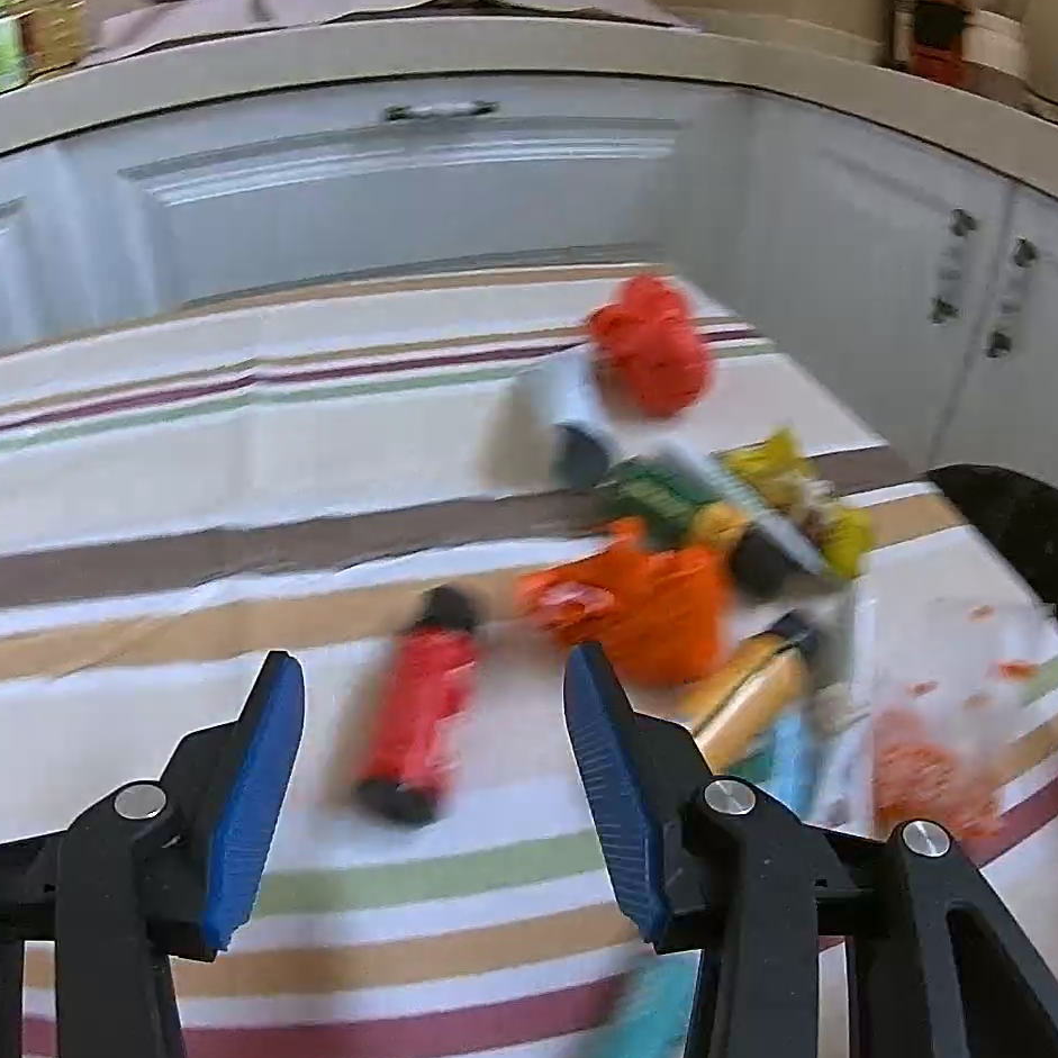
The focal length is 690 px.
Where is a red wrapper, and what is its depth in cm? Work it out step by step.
Pixel: (416, 714)
Edge pixels: (374, 692), (463, 714)
Apparent size = √((463 − 374)² + (714 − 692)²) = 92 px
Physical size ≈ 2.4 cm
Distance = focal length × physical size ÷ apparent size = 690 × 2.4 ÷ 92 = 18.0 cm
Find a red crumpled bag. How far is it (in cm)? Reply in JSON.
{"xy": [648, 342], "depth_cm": 29.1}
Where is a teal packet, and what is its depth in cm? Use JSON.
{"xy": [635, 1033], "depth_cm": 10.7}
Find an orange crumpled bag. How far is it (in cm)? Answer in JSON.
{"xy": [660, 607], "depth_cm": 18.3}
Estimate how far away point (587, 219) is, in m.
0.777
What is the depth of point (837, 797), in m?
0.145
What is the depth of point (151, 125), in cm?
58.2
